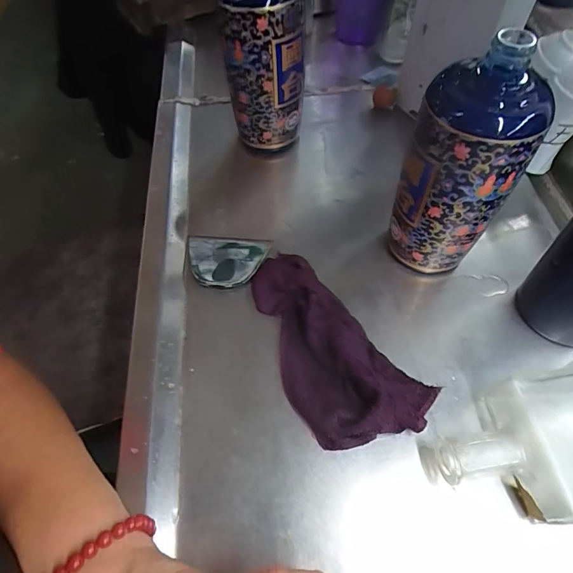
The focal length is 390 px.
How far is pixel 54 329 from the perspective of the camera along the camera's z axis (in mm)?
1053

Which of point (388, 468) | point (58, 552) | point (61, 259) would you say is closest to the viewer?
point (58, 552)

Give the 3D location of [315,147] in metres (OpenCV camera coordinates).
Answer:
(0.036, -0.173, 0.487)

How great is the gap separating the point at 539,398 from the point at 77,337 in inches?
41.59

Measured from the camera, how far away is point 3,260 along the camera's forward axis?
1222 mm

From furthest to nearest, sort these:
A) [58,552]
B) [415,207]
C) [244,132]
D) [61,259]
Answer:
1. [61,259]
2. [244,132]
3. [415,207]
4. [58,552]

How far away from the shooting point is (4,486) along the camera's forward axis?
230 millimetres

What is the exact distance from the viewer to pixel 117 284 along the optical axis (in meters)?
1.129

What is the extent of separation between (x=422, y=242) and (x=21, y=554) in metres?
0.339

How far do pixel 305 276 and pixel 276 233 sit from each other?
15.4 centimetres

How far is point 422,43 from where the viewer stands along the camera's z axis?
44.7cm

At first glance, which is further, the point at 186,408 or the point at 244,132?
the point at 244,132

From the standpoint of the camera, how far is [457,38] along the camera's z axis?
16.67 inches

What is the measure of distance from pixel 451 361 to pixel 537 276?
0.329 feet

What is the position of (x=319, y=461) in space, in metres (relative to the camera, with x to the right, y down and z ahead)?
(0.024, 0.128, 0.287)

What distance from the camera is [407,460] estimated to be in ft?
0.948

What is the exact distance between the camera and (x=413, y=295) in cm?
36.5

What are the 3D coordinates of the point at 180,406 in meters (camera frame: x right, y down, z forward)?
(-0.084, 0.095, 0.312)

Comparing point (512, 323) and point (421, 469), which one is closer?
point (421, 469)

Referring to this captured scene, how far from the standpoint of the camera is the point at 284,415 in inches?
12.02

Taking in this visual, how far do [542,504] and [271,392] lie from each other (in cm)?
19.4

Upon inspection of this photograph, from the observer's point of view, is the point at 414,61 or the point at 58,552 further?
the point at 414,61

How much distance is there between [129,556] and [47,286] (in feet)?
3.690
